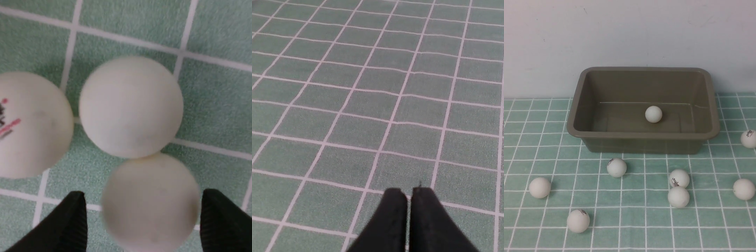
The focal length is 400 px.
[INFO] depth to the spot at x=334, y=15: 46.5 centimeters
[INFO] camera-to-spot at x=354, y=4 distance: 48.4 centimeters
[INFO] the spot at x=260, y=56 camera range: 40.9 centimeters
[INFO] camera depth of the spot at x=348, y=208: 27.3 centimeters
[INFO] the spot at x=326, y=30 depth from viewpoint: 44.3 centimeters
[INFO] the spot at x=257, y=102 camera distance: 35.7 centimeters
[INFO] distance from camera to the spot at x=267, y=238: 26.0 centimeters
